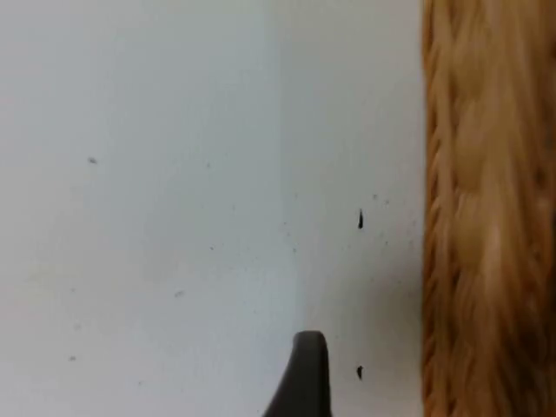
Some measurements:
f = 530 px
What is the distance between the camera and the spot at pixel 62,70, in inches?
roughly 5.7in
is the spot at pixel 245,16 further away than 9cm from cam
yes
